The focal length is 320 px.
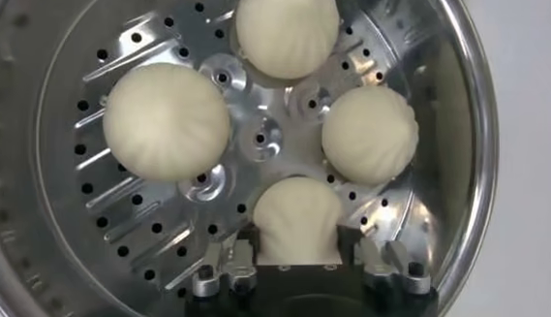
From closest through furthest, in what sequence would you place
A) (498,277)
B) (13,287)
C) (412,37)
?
1. (13,287)
2. (412,37)
3. (498,277)

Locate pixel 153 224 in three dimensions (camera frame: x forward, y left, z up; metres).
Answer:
(0.215, 0.082, -0.044)

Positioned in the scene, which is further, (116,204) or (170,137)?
(116,204)

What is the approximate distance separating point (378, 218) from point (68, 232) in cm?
21.9

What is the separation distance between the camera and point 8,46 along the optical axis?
0.166 m

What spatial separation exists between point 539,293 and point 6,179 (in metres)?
0.600

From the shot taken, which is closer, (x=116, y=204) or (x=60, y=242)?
(x=60, y=242)

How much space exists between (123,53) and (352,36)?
0.566ft

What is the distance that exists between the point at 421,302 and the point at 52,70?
0.786ft

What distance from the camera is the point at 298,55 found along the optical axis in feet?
0.688

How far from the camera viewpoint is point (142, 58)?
219 mm

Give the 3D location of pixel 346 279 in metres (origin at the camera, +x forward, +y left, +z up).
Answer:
(0.153, -0.034, -0.059)

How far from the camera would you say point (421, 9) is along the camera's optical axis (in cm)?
22.1

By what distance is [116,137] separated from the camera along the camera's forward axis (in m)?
0.180

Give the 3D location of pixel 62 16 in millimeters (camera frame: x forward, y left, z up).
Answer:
(194, 127, 84)

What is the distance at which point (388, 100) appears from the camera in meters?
0.222

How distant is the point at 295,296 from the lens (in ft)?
0.462

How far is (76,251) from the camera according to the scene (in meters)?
0.193

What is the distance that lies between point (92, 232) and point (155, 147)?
7.5cm

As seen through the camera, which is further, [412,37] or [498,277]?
[498,277]

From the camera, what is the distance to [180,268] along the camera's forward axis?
21.8 cm

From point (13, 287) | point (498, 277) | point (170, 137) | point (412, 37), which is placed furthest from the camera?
point (498, 277)

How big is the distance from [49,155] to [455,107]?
26.8cm
